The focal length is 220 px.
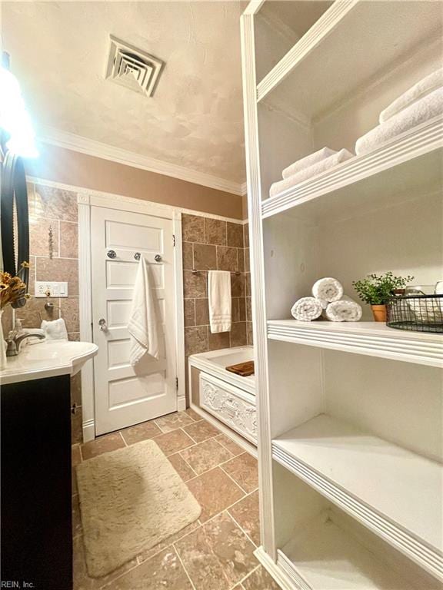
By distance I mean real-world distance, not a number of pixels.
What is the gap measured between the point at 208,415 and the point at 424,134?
2187 millimetres

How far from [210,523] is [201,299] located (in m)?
1.67

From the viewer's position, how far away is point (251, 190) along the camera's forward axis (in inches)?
34.7

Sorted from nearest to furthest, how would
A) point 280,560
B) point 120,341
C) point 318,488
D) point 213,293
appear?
point 318,488 < point 280,560 < point 120,341 < point 213,293

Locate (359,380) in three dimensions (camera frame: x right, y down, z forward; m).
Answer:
(0.55, 0.34, 0.89)

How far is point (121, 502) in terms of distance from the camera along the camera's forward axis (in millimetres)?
1195

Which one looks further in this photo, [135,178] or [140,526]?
[135,178]

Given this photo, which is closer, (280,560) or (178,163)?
(280,560)

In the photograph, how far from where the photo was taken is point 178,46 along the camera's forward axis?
3.81 feet

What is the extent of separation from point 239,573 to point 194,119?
98.7 inches

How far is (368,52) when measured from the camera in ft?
2.37

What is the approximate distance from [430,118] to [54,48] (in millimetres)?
1738

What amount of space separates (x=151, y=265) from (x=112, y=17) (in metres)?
1.47

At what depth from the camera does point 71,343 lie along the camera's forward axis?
126 cm

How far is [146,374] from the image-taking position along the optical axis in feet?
6.75

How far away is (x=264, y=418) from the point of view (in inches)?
34.0

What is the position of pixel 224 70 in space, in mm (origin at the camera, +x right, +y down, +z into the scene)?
(15, -1293, 1285)

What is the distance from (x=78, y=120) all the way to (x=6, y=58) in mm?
565

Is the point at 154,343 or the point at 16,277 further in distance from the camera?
the point at 154,343

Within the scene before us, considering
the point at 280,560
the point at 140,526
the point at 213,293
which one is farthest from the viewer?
the point at 213,293

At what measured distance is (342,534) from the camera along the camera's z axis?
94 cm

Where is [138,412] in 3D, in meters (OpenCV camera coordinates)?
(-0.74, 1.05, 2.00)

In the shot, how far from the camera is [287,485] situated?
0.89 m
